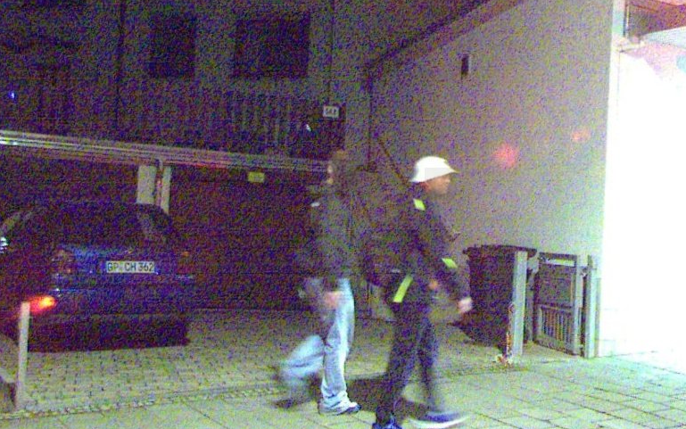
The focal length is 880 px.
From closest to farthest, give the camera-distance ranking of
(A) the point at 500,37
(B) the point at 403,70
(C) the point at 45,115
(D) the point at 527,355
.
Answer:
(D) the point at 527,355, (A) the point at 500,37, (C) the point at 45,115, (B) the point at 403,70

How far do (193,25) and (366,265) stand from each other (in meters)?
14.3

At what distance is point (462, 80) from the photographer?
41.0 ft

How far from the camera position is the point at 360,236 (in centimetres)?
548

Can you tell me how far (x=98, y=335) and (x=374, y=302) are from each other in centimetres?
400

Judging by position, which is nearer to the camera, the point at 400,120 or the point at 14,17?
the point at 400,120

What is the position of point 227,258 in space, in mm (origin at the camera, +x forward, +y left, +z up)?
(13156, 1751, -628)

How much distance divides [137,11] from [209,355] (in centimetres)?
1279

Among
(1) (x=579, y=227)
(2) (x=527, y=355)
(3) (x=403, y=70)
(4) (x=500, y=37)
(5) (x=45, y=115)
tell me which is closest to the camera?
(2) (x=527, y=355)

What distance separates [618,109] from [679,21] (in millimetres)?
1131

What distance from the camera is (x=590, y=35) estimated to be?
9.32 meters

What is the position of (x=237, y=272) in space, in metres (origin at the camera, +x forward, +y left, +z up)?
(13.28, 1.61, -0.85)

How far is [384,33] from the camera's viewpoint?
57.2 feet

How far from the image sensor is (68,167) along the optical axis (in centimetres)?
1232

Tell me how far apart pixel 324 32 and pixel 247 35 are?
2613mm

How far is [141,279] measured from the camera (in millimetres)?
8188

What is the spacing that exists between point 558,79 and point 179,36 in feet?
48.3

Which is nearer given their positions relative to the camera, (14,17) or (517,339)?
(517,339)

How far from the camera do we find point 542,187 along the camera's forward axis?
1014 cm

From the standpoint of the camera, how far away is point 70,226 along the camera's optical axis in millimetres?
7943

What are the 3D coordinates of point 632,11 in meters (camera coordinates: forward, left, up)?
(9.11, -2.96, 2.00)

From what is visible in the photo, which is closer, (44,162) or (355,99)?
(44,162)

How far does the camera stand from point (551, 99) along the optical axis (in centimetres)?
1003
